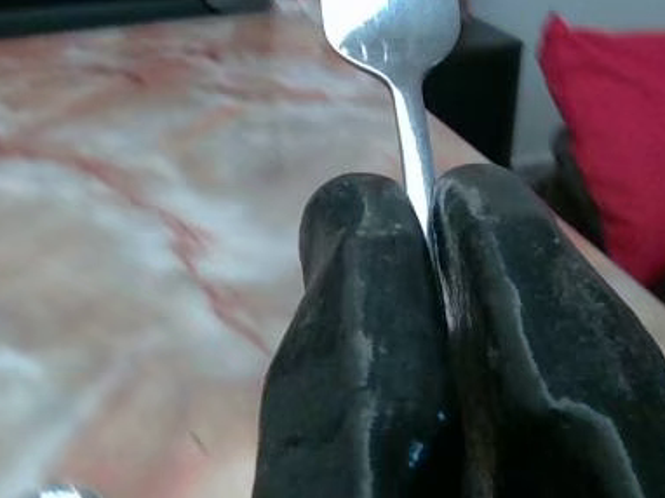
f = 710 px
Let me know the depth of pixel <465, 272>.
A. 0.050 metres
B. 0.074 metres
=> B. 0.074 metres
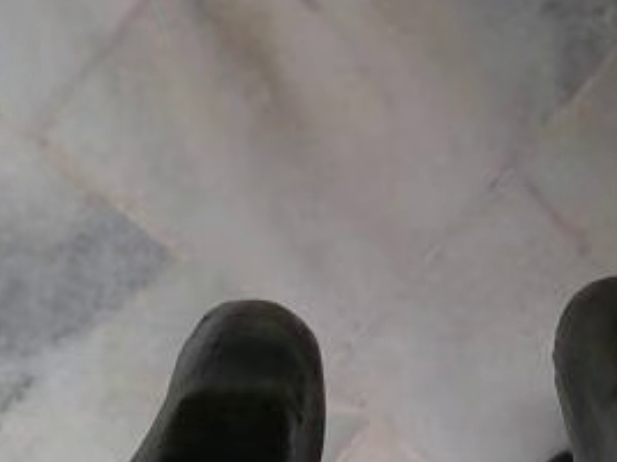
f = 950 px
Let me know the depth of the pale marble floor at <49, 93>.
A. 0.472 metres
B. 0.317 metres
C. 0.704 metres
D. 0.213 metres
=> C. 0.704 metres
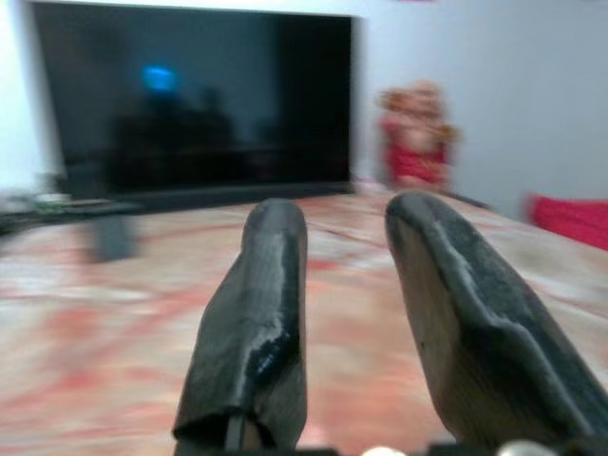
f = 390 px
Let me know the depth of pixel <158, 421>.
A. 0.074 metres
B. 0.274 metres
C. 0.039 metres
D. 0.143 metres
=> B. 0.274 metres
